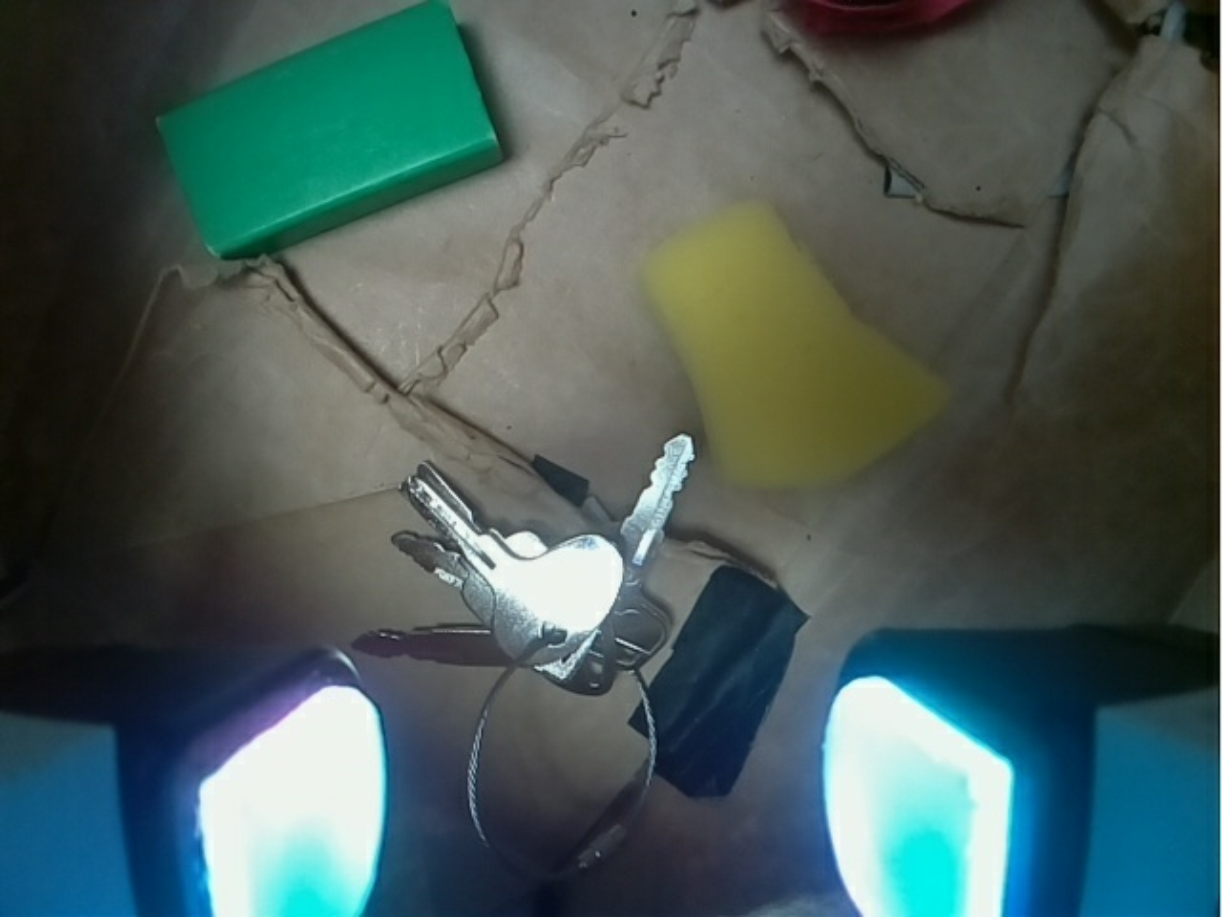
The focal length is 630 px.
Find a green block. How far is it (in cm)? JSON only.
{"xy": [331, 130], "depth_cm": 11.7}
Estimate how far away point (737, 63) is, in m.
0.127
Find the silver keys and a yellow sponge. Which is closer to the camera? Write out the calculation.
Silver keys: at (547, 574), depth: about 13.4 cm
Yellow sponge: at (783, 354), depth: about 11.2 cm
Comparison: 11.2 < 13.4
Closer: yellow sponge
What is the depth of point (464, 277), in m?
0.136
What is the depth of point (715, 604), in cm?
14.4
